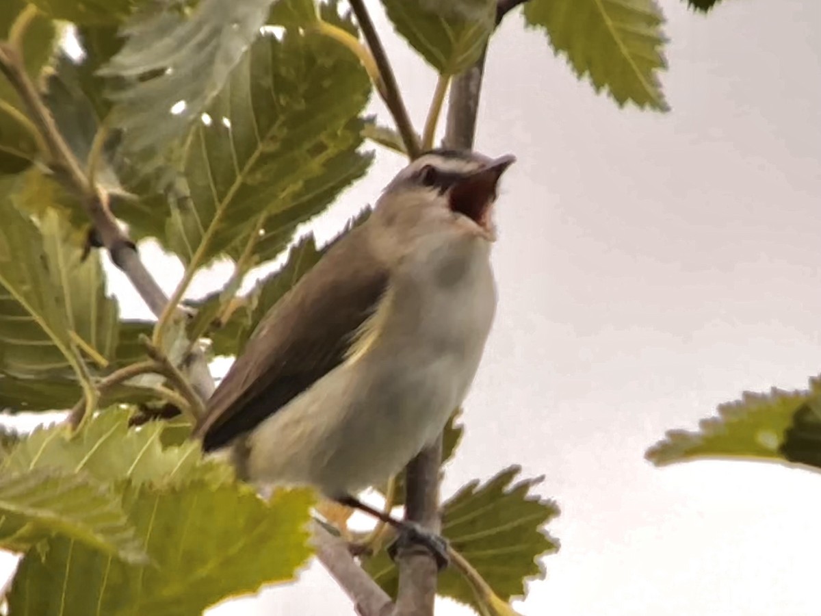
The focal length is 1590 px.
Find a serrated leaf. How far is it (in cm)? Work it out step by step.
Position in the image: (271, 148)
Edge pixels: (196, 264), (339, 46)
Apparent size = sqrt((339 - 196)**2 + (264 - 46)**2) = 261 px
Physical size ~ 5.5 cm
Distance from the camera = focal length * physical size / apparent size = 1590 * 5.5 / 261 = 33.5 cm
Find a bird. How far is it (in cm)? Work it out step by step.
Position in the image: (370, 341)
Edge pixels: (268, 486), (508, 155)
Apparent size = sqrt((508 - 268)**2 + (486 - 155)**2) = 409 px
Physical size ~ 9.8 cm
Distance from the camera = focal length * physical size / apparent size = 1590 * 9.8 / 409 = 38.1 cm
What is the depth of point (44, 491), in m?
0.235
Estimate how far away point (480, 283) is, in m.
0.383
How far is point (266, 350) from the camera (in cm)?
38.9
